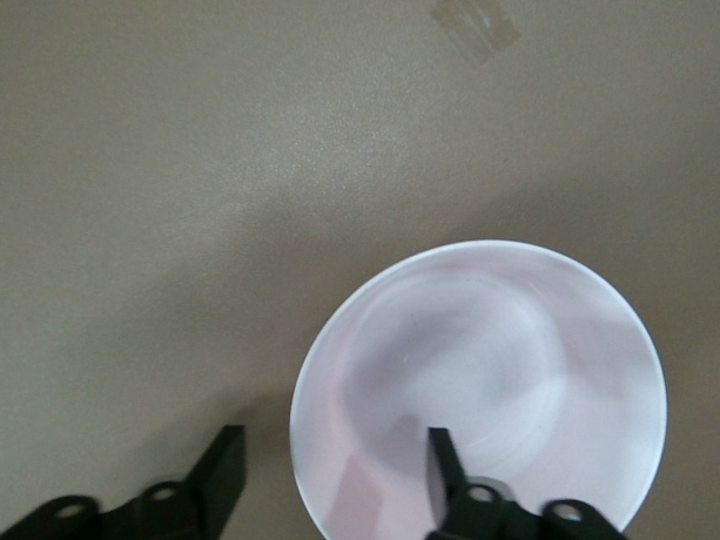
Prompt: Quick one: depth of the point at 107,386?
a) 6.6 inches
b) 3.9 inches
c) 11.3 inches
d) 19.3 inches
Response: a

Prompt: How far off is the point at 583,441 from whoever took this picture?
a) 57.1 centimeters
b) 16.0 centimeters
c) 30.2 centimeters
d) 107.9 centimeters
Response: b

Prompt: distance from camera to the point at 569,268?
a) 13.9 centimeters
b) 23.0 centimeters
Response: a

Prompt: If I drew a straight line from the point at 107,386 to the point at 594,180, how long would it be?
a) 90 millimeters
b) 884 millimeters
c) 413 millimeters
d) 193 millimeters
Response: d

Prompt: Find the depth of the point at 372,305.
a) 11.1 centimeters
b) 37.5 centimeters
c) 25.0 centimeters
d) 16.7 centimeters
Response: d

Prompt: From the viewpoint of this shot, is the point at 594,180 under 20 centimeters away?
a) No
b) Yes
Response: b

